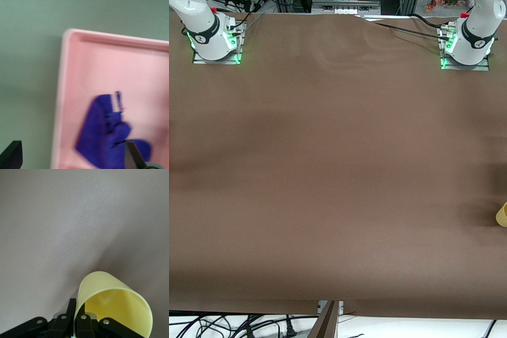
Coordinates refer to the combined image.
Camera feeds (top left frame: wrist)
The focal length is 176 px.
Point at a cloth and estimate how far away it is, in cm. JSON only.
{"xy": [106, 140], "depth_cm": 34.3}
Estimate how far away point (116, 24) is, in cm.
34.8
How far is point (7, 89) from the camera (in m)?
0.39
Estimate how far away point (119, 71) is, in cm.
36.6
